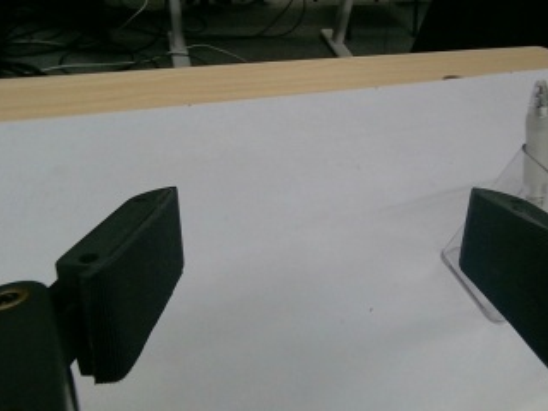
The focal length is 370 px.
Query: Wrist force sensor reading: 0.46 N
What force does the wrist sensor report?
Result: 0.46 N
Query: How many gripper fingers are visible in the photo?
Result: Two gripper fingers are visible.
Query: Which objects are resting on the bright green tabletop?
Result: The tabletop is white, not green.
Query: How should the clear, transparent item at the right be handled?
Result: It should be gripped gently and moved slowly, so that it is not cracked or scratched.
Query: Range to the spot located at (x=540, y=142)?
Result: 7.0 inches
